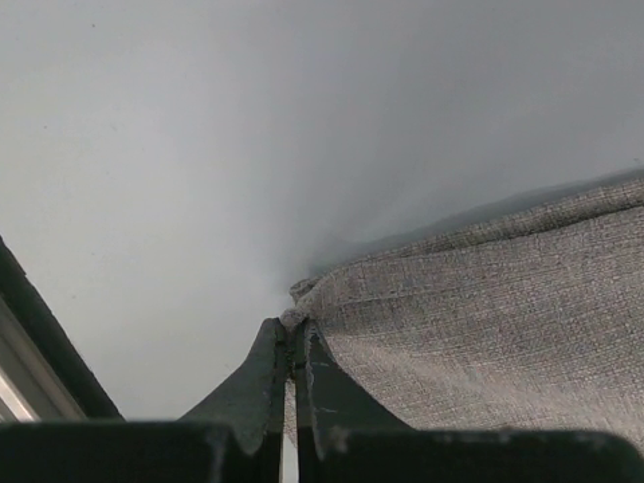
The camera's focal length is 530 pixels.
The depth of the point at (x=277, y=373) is 11 centimeters.
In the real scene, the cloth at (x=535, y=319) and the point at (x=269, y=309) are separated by 8 centimeters, point to point.
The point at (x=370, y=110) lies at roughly 13 centimeters from the camera.
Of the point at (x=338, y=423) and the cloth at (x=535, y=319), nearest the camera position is the point at (x=338, y=423).
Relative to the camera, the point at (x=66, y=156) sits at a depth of 16 centimeters.
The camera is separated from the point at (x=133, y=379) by 19 centimeters.
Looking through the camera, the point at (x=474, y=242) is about 15 centimeters away.
